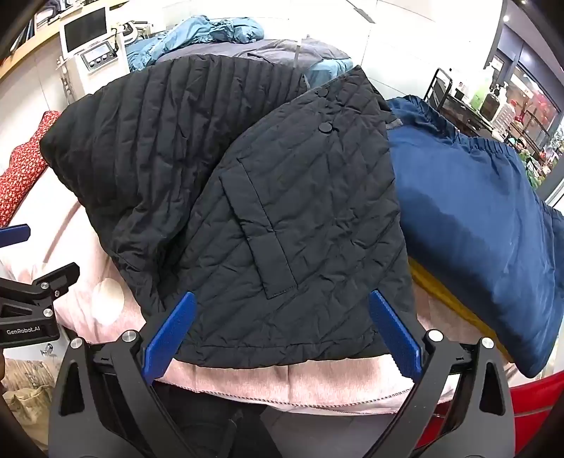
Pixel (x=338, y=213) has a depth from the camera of 8.5 inches.
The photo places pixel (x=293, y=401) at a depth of 7.6 inches.
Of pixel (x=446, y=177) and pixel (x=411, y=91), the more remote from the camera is pixel (x=411, y=91).
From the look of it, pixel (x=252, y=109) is 11.8 inches from the camera.
